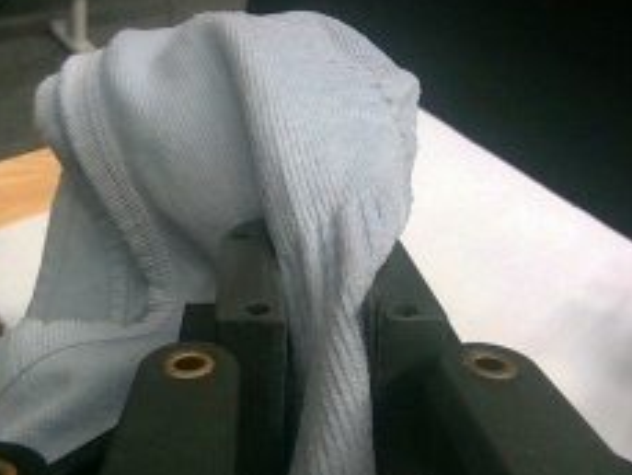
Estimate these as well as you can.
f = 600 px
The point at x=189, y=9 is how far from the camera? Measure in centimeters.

around 226.3 centimetres

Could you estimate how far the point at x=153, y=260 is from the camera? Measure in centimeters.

around 12.4 centimetres

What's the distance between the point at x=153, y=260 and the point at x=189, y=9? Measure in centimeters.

around 235.4 centimetres

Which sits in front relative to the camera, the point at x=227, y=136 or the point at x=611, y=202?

the point at x=227, y=136

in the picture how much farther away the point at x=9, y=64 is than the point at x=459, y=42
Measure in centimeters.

around 48.6 centimetres

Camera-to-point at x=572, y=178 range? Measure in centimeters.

around 109.5 centimetres

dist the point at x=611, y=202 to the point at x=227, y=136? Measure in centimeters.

around 107.4 centimetres

